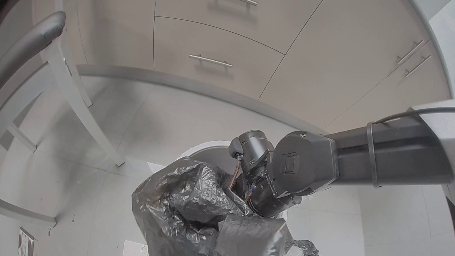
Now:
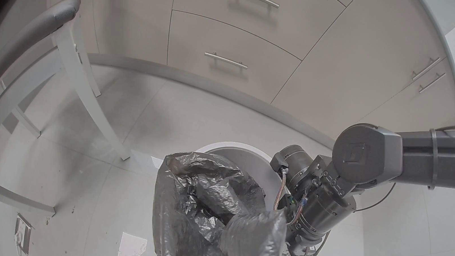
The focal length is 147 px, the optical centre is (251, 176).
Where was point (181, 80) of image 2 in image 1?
[169, 83]
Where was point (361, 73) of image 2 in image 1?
[345, 62]
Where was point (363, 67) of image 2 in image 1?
[346, 56]
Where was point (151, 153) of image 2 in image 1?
[145, 158]
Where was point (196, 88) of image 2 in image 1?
[185, 90]
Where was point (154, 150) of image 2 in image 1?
[147, 154]
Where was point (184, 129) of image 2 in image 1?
[175, 131]
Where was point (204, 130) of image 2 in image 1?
[195, 130]
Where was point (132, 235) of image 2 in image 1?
[132, 242]
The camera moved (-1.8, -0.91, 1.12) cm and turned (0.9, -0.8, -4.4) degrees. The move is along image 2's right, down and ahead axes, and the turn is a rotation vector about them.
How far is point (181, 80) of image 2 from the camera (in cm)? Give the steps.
Match in image 1: (169, 83)
Lens distortion: too large to triangulate
Depth ~ 54.9 cm
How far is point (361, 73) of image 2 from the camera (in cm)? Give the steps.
Match in image 1: (345, 62)
Lens distortion: too large to triangulate
Depth ~ 36.6 cm
